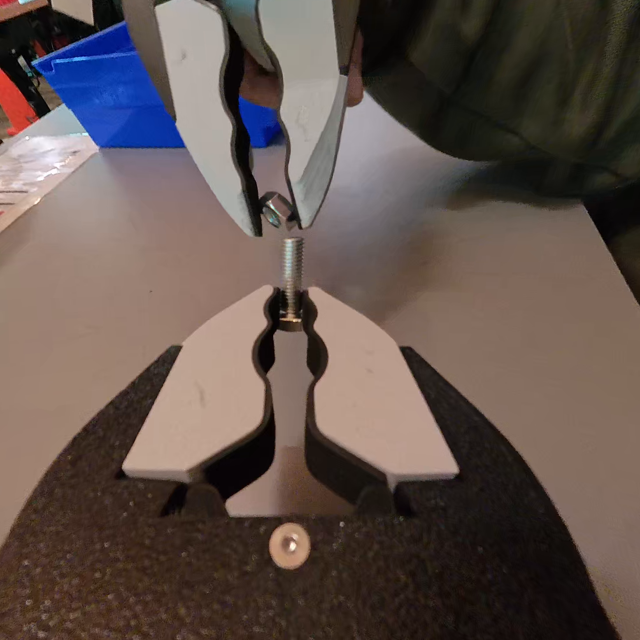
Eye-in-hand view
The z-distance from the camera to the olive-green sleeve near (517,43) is 188 mm.
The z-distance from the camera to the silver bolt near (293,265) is 128 mm.
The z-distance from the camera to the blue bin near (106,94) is 371 mm.
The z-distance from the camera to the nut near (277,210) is 139 mm.
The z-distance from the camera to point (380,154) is 349 mm.
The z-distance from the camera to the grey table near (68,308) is 249 mm.
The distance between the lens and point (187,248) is 283 mm.
